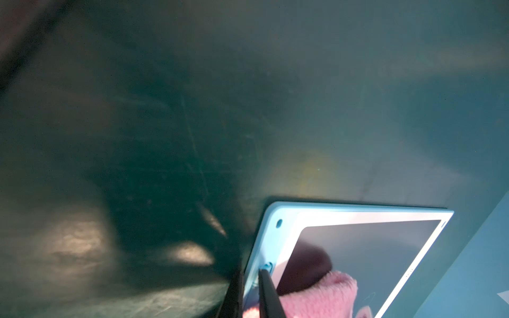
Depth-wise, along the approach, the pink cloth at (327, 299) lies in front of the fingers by 8mm.
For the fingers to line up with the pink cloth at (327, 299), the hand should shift 53mm right.
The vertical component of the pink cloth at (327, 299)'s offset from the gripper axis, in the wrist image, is 50mm down.
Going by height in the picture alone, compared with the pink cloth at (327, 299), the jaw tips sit higher.
